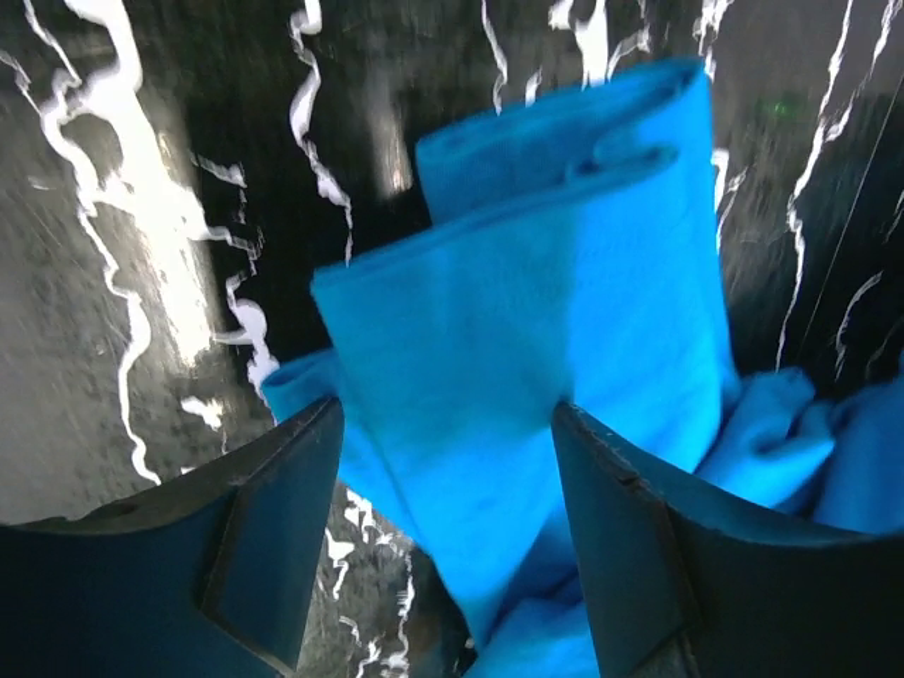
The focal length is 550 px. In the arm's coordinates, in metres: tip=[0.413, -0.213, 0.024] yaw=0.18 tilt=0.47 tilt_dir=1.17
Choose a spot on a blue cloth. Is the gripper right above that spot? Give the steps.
Blue cloth: at (562, 278)
Where the gripper would land: (447, 415)
Error right in the picture: about 0.023 m
Error up in the picture: about 0.043 m
Picture right, in the arm's axes = (cos(yaw), sin(yaw)) = (cos(0.18), sin(0.18)) = (0.984, 0.179)
Picture up, in the arm's axes = (-sin(yaw), cos(yaw)) = (-0.179, 0.984)
Move = error right * picture right + error up * picture up = 0.023 * (0.984, 0.179) + 0.043 * (-0.179, 0.984) = (0.015, 0.046) m
Goal = tip + move = (0.413, -0.213) + (0.015, 0.046) = (0.428, -0.167) m
Distance to move = sqrt(0.015^2 + 0.046^2) = 0.048 m
Lined up (within 0.02 m)? 0.048 >= 0.02, so no
